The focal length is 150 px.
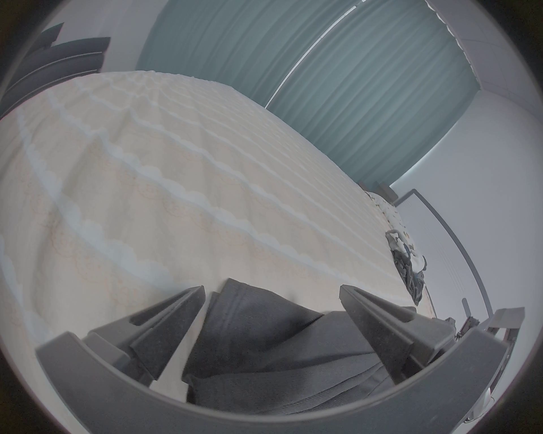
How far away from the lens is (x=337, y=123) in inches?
47.15

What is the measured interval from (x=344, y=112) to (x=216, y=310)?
164.8 centimetres

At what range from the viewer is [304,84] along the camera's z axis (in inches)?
39.60

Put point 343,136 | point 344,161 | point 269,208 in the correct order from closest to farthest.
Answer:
point 269,208 < point 343,136 < point 344,161

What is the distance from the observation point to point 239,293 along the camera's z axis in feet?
0.328

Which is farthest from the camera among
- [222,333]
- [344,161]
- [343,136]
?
[344,161]

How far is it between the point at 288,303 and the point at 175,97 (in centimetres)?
44.4

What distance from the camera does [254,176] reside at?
0.218m

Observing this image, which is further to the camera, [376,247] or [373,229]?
[373,229]

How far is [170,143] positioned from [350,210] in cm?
51.1

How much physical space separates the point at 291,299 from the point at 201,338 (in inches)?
3.34

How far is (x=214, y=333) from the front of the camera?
0.074 meters

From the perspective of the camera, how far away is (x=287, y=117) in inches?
48.32

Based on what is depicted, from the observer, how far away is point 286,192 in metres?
0.248

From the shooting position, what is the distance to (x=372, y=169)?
4.794 ft

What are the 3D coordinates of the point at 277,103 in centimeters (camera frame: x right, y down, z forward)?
(6.2, -104.9, 114.9)

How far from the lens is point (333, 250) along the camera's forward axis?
227 millimetres

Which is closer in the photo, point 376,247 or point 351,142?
point 376,247

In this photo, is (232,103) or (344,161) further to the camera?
(344,161)

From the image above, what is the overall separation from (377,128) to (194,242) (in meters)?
1.803

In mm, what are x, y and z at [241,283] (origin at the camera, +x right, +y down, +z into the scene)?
(-23, 52, 108)

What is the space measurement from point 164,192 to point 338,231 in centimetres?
29.5

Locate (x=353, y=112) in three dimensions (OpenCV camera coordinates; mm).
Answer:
(789, -1001, 1096)
